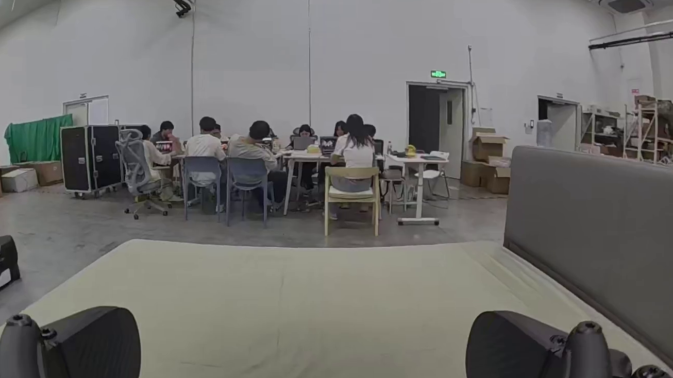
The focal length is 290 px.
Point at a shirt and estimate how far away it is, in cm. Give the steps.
Pixel: (242, 146)
Edge pixels: (228, 143), (277, 161)
Apparent span = √((277 − 228)² + (161 − 143)²) = 52 px
Physical span ≈ 55.7 cm
Distance from the camera = focal length × physical span ÷ apparent span = 290 × 55.7 ÷ 52 = 310.6 cm
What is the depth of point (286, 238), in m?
2.91
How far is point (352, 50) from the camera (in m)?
5.77
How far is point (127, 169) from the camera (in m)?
3.38
